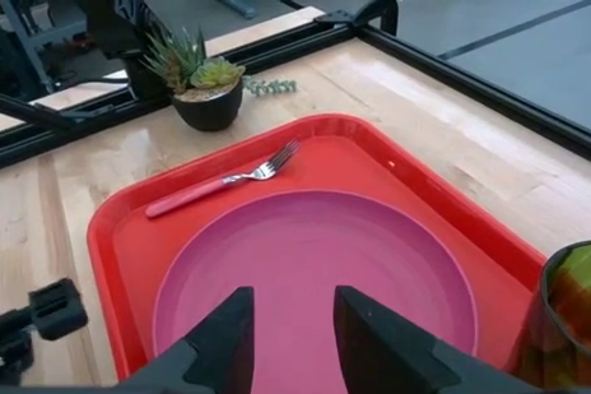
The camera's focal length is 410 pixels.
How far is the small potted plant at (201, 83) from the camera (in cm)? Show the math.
True size ≈ 14.9 cm
Endpoints: (152, 43), (238, 114)
Apparent size = √((238 − 152)² + (114 − 43)²) = 112 px
Distance = focal length × true size ÷ apparent size = 410 × 14.9 ÷ 112 = 54.5 cm
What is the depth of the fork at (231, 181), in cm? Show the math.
True size ≈ 18.4 cm
Endpoints: (151, 218), (294, 154)
Apparent size = √((294 − 151)² + (218 − 154)²) = 157 px
Distance = focal length × true size ÷ apparent size = 410 × 18.4 ÷ 157 = 48.1 cm
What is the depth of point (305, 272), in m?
0.372
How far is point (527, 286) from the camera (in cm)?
33.7
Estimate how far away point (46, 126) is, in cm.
57.8
